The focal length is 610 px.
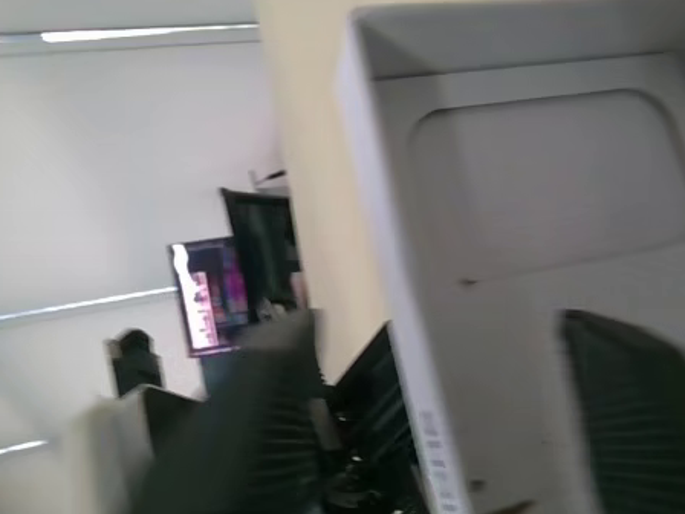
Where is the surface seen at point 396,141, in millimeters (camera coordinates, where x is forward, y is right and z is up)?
(118, 11, 23)

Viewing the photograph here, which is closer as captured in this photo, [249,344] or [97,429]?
[249,344]

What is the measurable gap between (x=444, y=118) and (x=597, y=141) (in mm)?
33

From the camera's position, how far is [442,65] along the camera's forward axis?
12.1 cm

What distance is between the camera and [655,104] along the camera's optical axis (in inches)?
4.92

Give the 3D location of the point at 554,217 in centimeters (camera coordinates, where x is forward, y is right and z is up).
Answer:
(11.7, 4.2, 0.8)

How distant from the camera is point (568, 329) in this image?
0.092 metres

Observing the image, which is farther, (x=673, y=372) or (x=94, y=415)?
(x=94, y=415)

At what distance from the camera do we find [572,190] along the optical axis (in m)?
0.119

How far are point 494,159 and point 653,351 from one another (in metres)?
0.055

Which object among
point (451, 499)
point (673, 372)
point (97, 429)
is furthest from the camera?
point (97, 429)

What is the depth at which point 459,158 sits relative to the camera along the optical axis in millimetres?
119

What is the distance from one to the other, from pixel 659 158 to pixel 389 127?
58 mm

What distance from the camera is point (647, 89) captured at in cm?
12.4

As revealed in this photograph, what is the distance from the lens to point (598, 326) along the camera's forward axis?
3.41 inches

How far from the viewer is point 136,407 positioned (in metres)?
0.167

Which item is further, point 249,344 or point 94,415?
point 94,415

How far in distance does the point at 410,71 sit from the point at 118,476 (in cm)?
12.2

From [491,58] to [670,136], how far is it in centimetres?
4.2

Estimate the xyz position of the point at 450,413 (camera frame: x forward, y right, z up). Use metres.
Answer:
(0.101, 0.018, -0.027)

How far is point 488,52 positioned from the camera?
119 mm

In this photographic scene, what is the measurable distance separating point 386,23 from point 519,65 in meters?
0.033

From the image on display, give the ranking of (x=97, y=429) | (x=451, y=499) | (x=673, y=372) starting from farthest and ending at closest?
(x=97, y=429), (x=451, y=499), (x=673, y=372)
